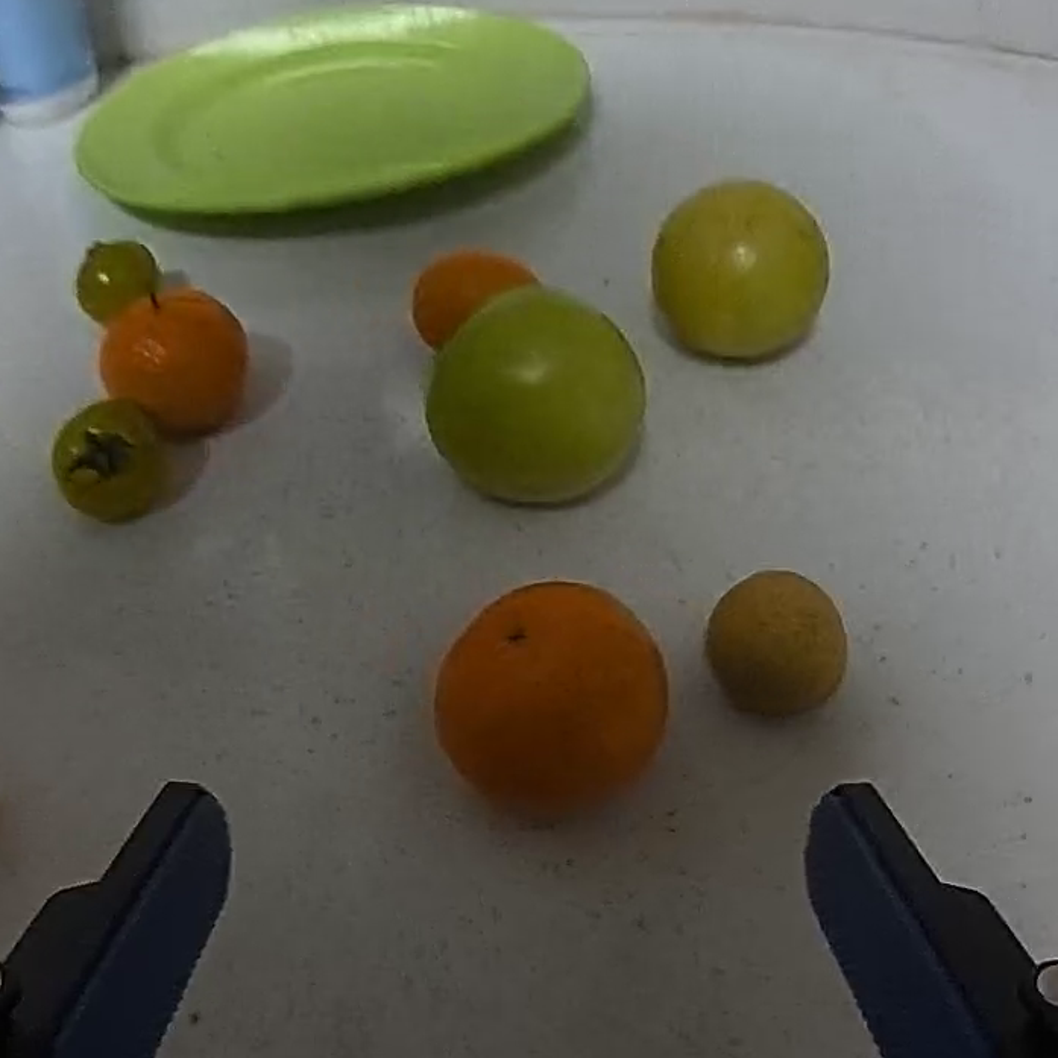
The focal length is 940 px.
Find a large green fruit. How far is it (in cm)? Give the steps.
Position in the image: (536, 396)
Endpoints: (460, 324), (617, 481)
Size in pixels = √((617 − 460)² + (481 − 324)²) = 222 px
Real size ≈ 4.9 cm
Distance = focal length × real size / size in pixels = 940 × 4.9 / 222 = 20.7 cm
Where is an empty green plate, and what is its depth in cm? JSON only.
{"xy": [339, 108], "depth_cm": 38.0}
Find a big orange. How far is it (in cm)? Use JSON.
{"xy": [551, 700], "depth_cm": 15.3}
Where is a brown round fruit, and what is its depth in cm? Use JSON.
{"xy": [779, 642], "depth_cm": 17.4}
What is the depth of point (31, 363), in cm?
27.3
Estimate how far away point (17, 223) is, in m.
0.341
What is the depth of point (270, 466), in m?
0.237
